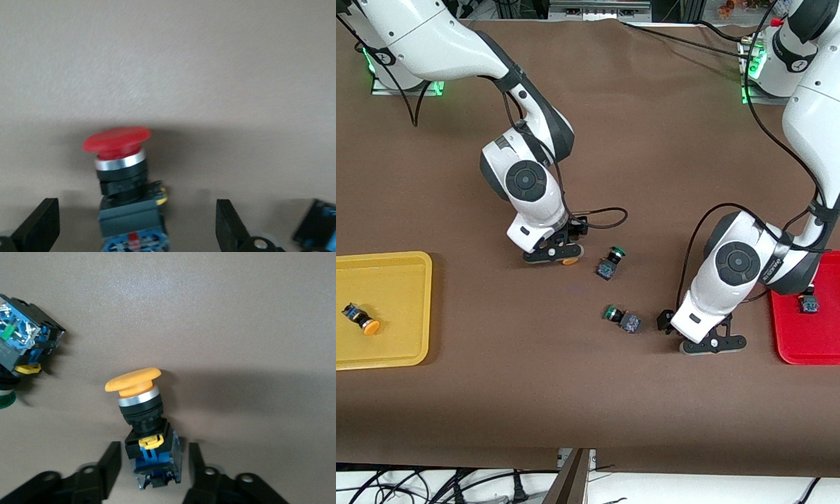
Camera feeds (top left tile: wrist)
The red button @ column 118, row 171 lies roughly 36 millimeters from the fingertips.
